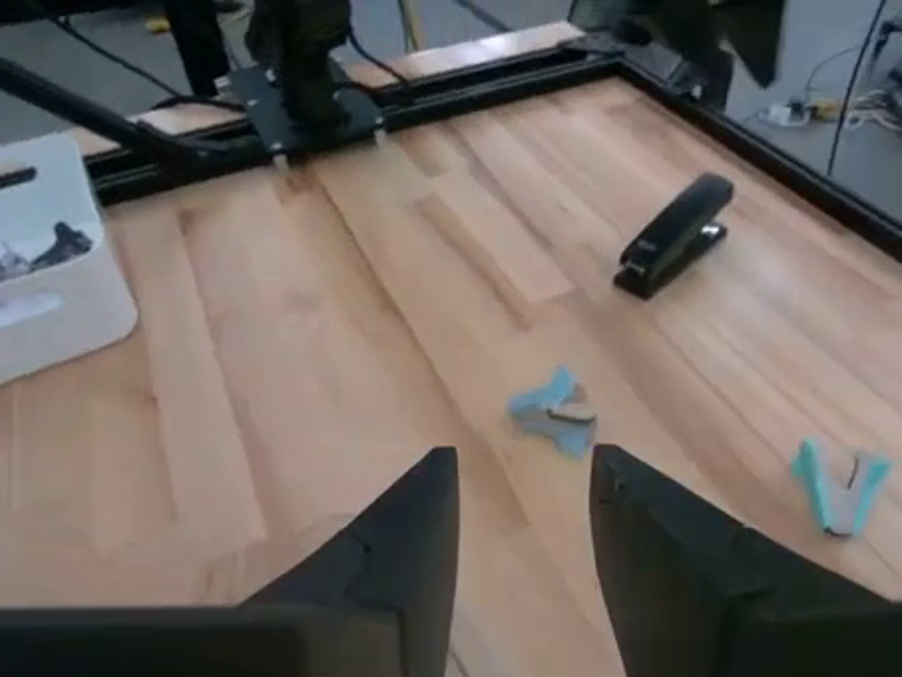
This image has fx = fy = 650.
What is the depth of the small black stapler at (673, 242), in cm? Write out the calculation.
Real size ≈ 12.1 cm
Edges: (627, 289), (731, 185)
Apparent size = sqrt((731 - 627)^2 + (289 - 185)^2) = 147 px
Depth = focal length * real size / apparent size = 650 * 12.1 / 147 = 53.5 cm
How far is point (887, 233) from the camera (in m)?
0.534
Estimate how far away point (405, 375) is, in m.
0.458
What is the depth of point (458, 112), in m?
0.721
